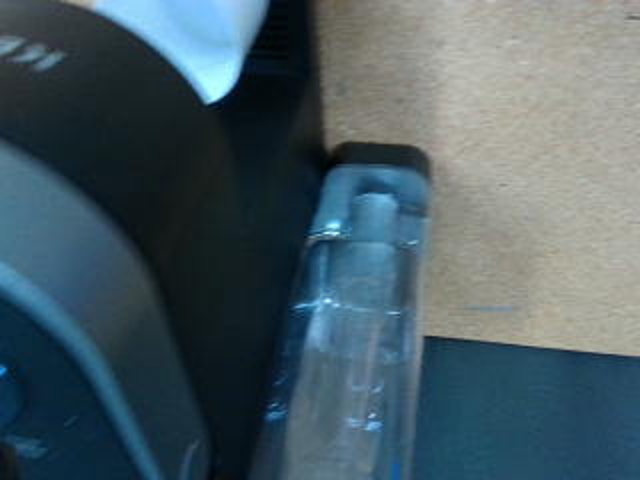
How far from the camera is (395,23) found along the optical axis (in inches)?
15.39

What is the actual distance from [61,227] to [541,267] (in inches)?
16.81

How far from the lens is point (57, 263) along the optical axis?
0.15 meters

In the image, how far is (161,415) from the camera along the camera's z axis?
0.616 feet

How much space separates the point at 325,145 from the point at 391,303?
0.14 m

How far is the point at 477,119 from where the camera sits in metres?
0.43

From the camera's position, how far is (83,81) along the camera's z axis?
0.18 meters

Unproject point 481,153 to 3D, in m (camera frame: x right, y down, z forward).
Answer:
(0.109, -0.062, 0.443)

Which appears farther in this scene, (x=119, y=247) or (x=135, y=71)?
(x=135, y=71)

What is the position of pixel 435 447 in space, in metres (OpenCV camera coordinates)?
(0.086, 0.171, 0.504)

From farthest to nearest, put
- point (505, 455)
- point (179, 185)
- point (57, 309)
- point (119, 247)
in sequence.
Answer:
point (505, 455) > point (179, 185) > point (119, 247) > point (57, 309)

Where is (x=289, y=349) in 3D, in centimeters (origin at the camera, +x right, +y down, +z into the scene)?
(-2.4, 6.3, 35.0)

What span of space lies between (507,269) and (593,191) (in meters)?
0.10

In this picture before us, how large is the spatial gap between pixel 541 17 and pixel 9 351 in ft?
1.13

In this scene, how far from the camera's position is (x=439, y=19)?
1.263 feet

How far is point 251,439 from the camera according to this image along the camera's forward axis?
0.28m

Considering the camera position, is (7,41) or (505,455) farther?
(505,455)

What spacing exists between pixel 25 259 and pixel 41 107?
0.160ft

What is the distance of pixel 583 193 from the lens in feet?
1.48

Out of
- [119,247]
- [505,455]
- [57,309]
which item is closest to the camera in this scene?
[57,309]

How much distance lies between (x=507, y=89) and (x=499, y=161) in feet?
0.19

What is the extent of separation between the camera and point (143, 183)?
18.1 cm

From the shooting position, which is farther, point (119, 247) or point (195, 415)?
point (195, 415)
